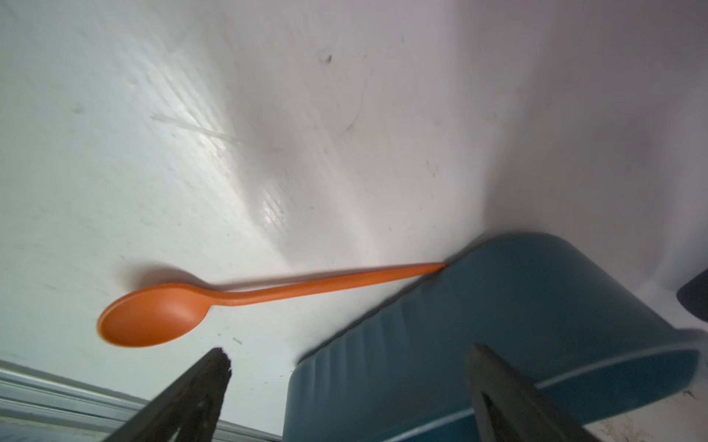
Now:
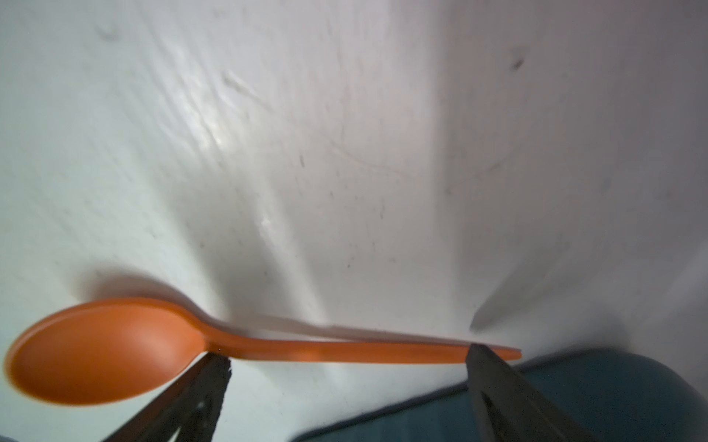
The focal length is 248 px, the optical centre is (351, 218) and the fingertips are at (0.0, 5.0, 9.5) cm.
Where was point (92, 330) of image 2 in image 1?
[139, 309]
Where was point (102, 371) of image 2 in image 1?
[151, 331]
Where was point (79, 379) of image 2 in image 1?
[140, 336]
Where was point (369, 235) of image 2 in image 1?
[286, 193]
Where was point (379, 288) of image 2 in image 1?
[313, 233]
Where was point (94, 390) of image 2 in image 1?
[149, 340]
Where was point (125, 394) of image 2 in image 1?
[165, 335]
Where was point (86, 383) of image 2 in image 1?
[144, 337]
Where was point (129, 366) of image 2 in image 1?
[166, 326]
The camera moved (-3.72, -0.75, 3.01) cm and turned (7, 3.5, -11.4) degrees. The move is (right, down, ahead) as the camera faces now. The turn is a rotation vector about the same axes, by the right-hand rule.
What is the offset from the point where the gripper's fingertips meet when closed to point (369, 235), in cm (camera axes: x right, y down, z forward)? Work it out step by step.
In image 1: (286, 193)
Lens distortion: small
Without the rotation = (286, 193) rotated by (-7, -3.5, 11.4) degrees = (274, 209)
Disparity in x = 274 − 369 = -95 px
Pixels from centre = 274 − 351 = -77 px
Depth = (focal length × move right − pixels from centre × move ahead) / disparity = (248 × (-3.72) − (-77) × 3.01) / (-95) = (-922.56 − (-231.77)) / (-95) = -690.79 / (-95) = 7.3 cm
Right of the camera = (x − centre x) × depth / focal length = (369 − 351) × 7.3 / 248 = 0.5 cm
Down from the camera = (y − centre y) × depth / focal length = (235 − 218) × 7.3 / 248 = 0.5 cm
Offset = (right, down, depth) − fingertips = (0.5, 0.5, 7.3) − (0.0, 5.0, 9.5) = (0.5, -4.5, -2.2) cm
Between the fingers? no
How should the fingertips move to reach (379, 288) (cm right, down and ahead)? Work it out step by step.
In image 1: (313, 233)
Lens distortion: small
Without the rotation = (313, 233) rotated by (-7, -3.5, 11.4) degrees = (291, 254)
Disparity in x = 291 − 379 = -88 px
Pixels from centre = 291 − 351 = -60 px
Depth = (focal length × move right − pixels from centre × move ahead) / disparity = (248 × (-3.72) − (-60) × 3.01) / (-88) = (-922.56 − (-180.6)) / (-88) = -741.96 / (-88) = 8.4 cm
Right of the camera ≈ 1.0 cm
Down from the camera ≈ 2.2 cm
Offset = (right, down, depth) − fingertips = (1.0, 2.2, 8.4) − (0.0, 5.0, 9.5) = (1.0, -2.8, -1.1) cm
Between the fingers? no
